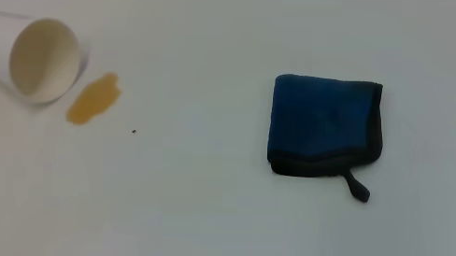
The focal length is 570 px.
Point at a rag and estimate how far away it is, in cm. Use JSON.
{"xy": [324, 125], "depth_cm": 58.1}
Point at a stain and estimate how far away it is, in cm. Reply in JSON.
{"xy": [92, 98], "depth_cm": 63.0}
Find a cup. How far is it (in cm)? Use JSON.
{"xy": [41, 60], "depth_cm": 62.3}
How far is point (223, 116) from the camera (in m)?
0.612
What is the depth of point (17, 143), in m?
0.600
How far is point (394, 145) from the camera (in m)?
0.586
